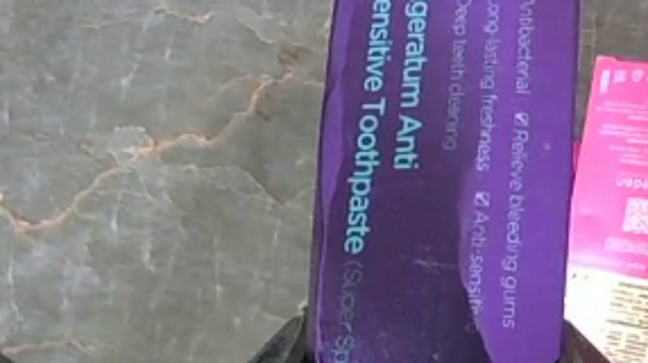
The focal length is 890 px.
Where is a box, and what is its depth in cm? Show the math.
Pixel: (458, 80)
Edge pixels: (322, 99), (574, 109)
Apparent span = sqrt((574 - 322)^2 + (109 - 99)^2) = 252 px
Real span ≈ 3.8 cm
Distance = focal length * real span / apparent span = 890 * 3.8 / 252 = 13.4 cm
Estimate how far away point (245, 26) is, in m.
0.409
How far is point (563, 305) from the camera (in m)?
0.125
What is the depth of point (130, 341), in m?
0.397
